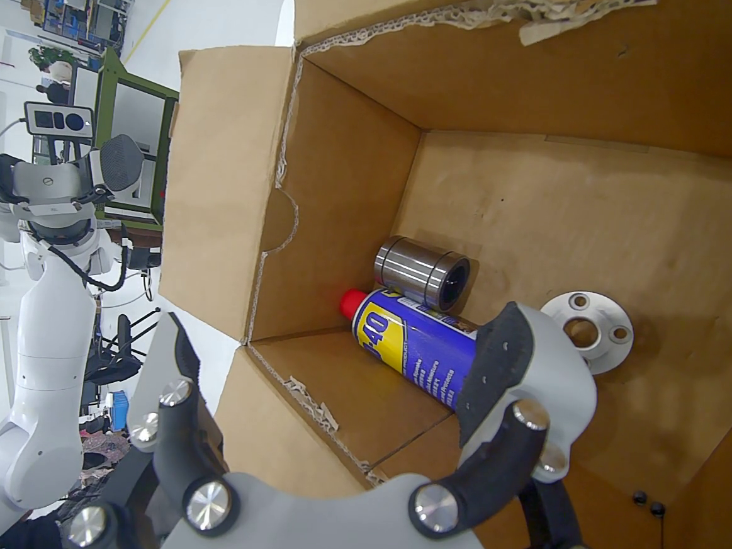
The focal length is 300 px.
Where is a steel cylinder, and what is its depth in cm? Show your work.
Position in the image: (419, 271)
Edge pixels: (375, 261), (467, 289)
Span in pixels = sqrt((467 - 375)^2 + (289 - 261)^2) = 96 px
Real span ≈ 8.5 cm
Depth = focal length * real span / span in pixels = 300 * 8.5 / 96 = 26.6 cm
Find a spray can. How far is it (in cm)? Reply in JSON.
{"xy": [416, 351], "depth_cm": 24.0}
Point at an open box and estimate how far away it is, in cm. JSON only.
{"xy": [347, 169], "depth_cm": 25.4}
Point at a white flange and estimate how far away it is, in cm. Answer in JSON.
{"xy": [586, 330], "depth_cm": 20.0}
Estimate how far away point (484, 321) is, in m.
0.262
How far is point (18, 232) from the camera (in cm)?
30.9
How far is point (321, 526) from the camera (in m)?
0.054
